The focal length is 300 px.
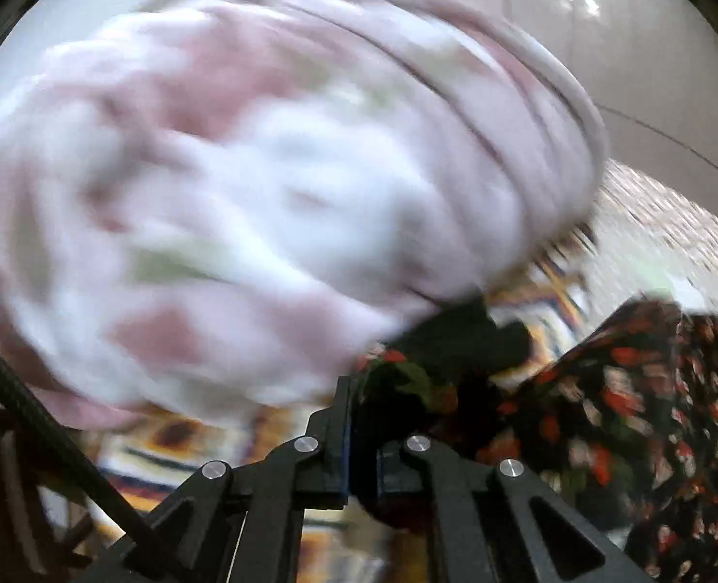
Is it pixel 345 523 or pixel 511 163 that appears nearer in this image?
pixel 345 523

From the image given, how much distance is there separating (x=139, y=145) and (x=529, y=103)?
23.3 cm

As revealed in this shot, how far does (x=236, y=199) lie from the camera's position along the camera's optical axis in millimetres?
111

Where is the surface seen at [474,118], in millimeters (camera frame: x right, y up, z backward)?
(66, 102, -143)

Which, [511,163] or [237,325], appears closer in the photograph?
[237,325]

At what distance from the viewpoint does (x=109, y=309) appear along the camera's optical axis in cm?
10.7

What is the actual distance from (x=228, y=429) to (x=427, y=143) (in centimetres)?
21.4

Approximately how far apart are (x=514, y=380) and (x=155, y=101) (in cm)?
26.9

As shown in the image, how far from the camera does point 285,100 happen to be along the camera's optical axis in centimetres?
11.4

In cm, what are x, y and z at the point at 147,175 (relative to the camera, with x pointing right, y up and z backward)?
(-9.5, 5.3, -10.2)

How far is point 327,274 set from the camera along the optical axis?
0.14 meters

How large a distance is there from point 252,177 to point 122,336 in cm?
10.1

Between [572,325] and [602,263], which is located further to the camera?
[602,263]

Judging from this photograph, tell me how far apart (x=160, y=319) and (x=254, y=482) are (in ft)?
0.30

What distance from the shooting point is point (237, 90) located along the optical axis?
0.11 meters

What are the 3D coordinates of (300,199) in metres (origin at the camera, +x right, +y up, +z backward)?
(-0.025, 0.039, -0.120)

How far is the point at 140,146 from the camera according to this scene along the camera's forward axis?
0.10 m

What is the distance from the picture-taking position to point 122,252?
0.10 metres

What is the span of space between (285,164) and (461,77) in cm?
11.6

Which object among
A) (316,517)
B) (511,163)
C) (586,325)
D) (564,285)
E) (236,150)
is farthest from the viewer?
(564,285)

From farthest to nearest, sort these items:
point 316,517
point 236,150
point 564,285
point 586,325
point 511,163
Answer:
point 564,285 → point 586,325 → point 511,163 → point 316,517 → point 236,150

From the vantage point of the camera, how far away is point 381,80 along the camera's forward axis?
0.412 feet

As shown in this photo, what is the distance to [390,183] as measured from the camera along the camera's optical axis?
0.431 ft
